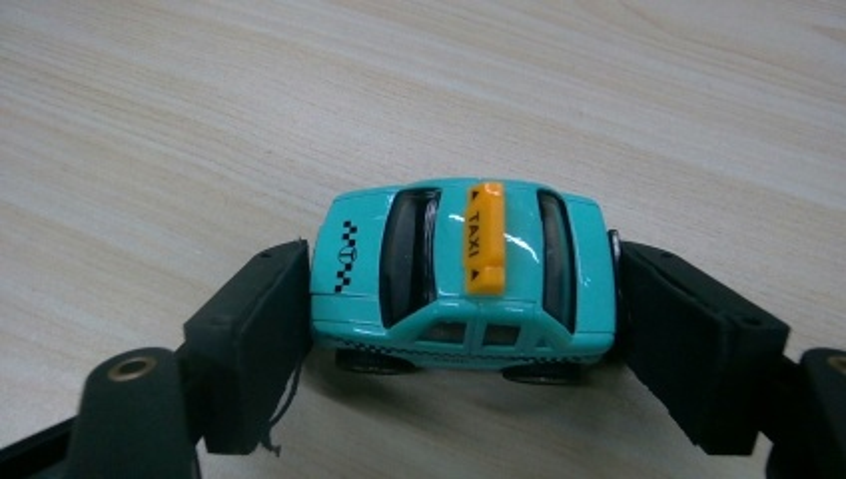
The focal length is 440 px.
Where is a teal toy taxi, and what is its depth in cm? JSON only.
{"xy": [461, 276], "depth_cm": 7.0}
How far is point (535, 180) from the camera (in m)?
0.121
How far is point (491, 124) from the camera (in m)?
0.129
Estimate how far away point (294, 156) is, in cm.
12.5
